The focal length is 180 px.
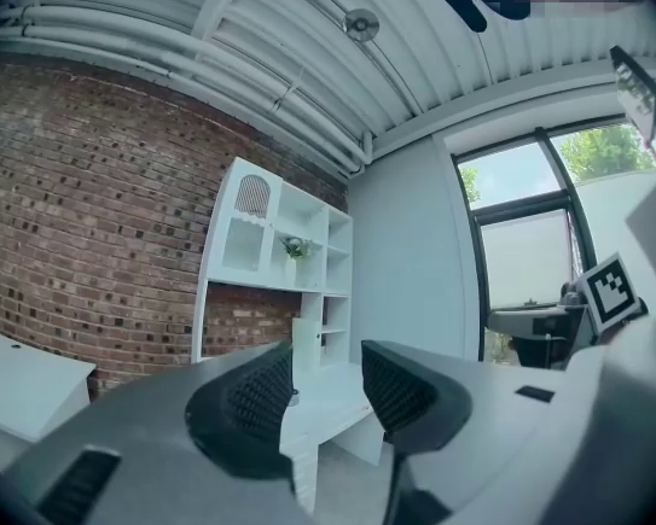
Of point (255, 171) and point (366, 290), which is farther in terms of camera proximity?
point (366, 290)

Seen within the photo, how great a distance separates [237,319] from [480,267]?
71.38 inches

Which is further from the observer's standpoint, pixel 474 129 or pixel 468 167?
pixel 468 167

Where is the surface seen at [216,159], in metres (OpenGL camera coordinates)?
(-0.799, 0.726, -1.071)

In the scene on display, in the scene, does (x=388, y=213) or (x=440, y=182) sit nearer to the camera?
(x=440, y=182)

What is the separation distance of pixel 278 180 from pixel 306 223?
1.602 ft

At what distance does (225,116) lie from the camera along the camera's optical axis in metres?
1.116

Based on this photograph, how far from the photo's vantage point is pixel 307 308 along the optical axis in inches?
50.79

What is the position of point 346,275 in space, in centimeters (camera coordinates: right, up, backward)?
(14.4, -10.7, -144.6)

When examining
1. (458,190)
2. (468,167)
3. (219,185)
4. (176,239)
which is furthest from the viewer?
(468,167)

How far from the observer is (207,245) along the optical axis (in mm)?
858

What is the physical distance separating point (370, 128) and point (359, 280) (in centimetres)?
163.2

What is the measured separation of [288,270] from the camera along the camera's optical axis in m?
1.105

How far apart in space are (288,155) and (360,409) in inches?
78.03

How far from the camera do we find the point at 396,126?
157.4 centimetres

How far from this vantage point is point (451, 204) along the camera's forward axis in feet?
4.034

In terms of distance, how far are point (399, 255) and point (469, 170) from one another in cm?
112.9

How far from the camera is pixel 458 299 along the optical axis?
1102 mm

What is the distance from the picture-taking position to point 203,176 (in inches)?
39.53

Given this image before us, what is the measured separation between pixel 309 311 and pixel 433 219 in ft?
3.931

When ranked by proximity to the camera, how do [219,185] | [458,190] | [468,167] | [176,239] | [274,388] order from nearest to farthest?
[274,388] → [176,239] → [219,185] → [458,190] → [468,167]

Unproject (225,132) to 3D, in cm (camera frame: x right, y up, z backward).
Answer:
(-81.0, 101.4, -111.7)

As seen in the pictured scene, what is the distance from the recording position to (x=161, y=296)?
2.607ft
